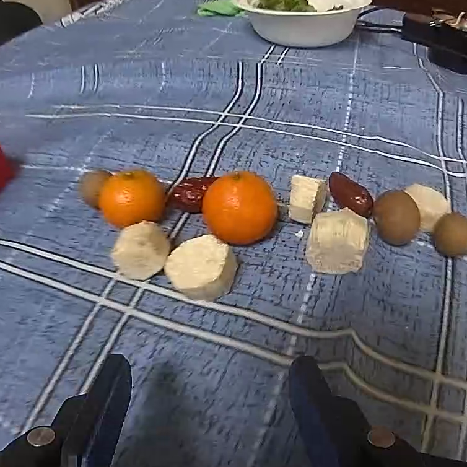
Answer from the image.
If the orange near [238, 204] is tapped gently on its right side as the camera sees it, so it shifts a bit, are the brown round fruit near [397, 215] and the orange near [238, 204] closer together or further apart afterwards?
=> Further apart
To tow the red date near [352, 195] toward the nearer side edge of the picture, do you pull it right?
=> Yes
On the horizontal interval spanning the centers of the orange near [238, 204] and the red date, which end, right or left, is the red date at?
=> Right
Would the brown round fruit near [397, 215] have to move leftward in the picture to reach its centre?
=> Yes
